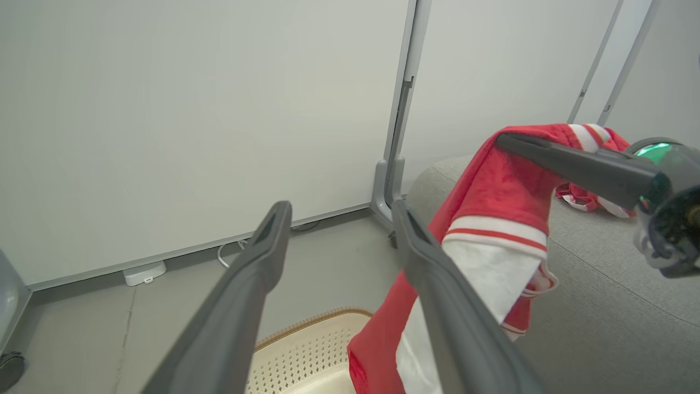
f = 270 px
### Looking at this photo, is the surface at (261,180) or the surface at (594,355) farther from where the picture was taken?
Looks like the surface at (261,180).

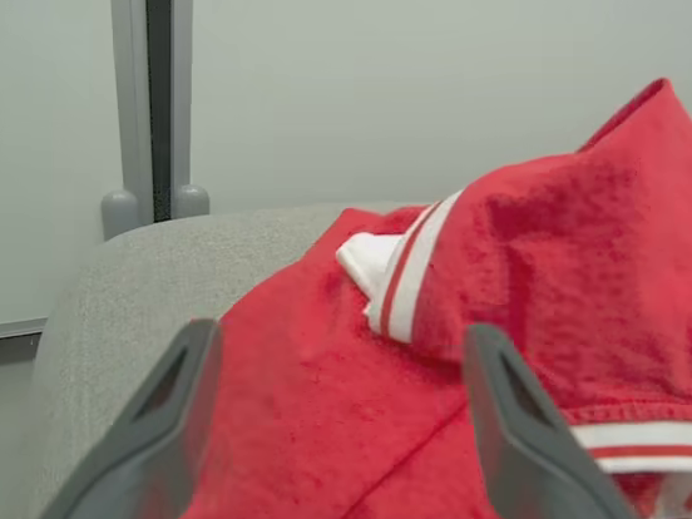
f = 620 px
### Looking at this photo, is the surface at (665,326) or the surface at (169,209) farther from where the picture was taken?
Looks like the surface at (169,209).

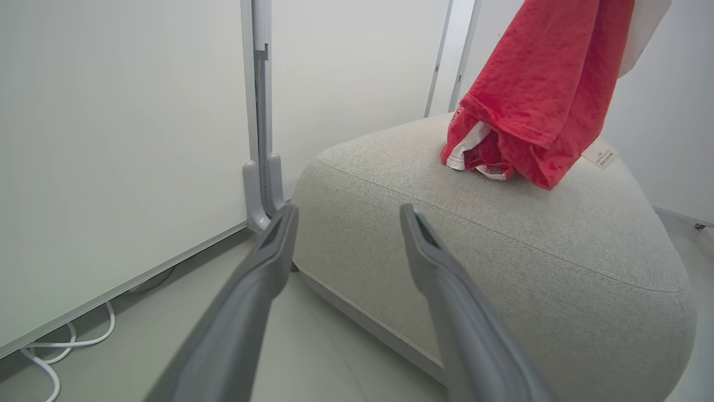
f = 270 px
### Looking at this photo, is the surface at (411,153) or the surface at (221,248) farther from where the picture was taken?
Looks like the surface at (221,248).

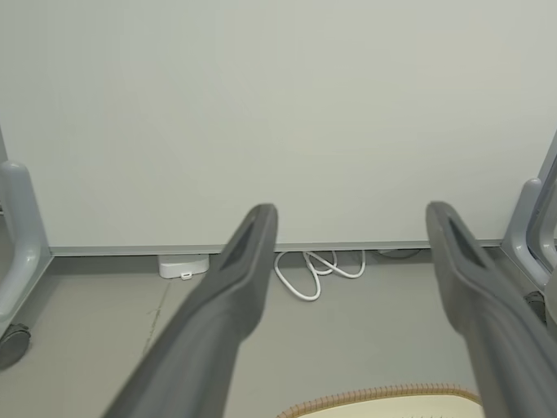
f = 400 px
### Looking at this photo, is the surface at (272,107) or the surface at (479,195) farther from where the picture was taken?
Looks like the surface at (479,195).

